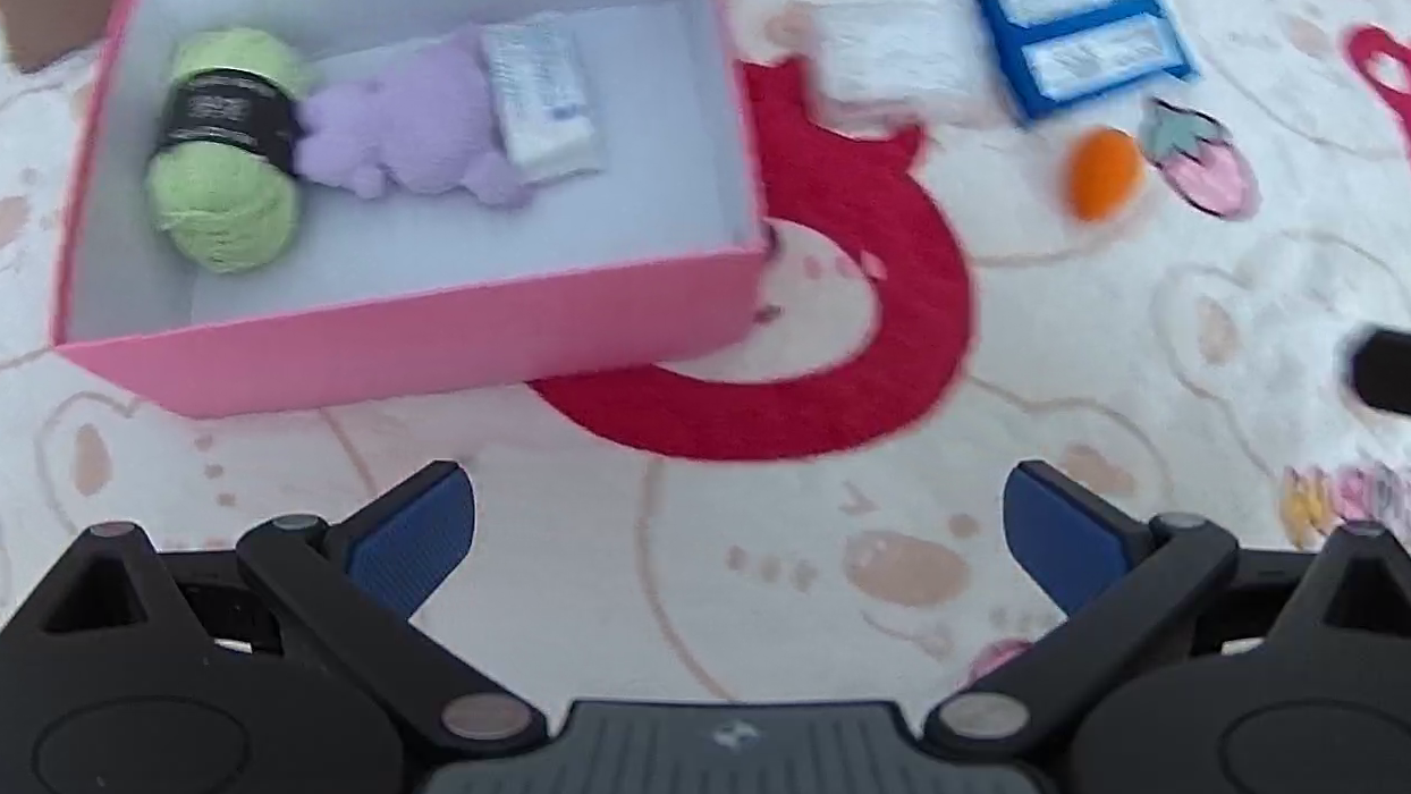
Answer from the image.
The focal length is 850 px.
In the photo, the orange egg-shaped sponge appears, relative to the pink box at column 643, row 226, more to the right.
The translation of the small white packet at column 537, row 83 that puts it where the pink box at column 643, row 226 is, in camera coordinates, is 5 cm to the right, 7 cm down and 0 cm back.
